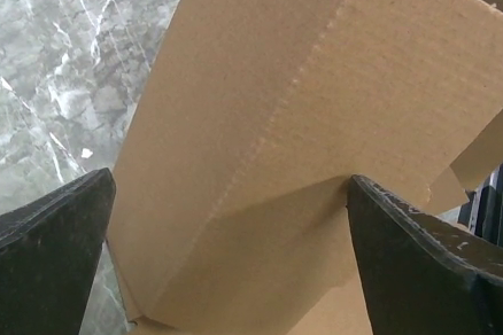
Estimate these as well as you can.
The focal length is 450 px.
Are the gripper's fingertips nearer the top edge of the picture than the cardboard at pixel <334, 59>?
No.
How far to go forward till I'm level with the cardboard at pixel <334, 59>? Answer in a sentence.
Only counting the approach direction, the cardboard at pixel <334, 59> is forward of the fingertip plane by 16 mm.
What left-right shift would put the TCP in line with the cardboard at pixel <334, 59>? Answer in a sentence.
The left-right offset of the cardboard at pixel <334, 59> with respect to the end effector is 31 mm right.
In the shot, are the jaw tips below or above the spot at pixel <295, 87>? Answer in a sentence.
The jaw tips appear below the spot at pixel <295, 87> in the shot.
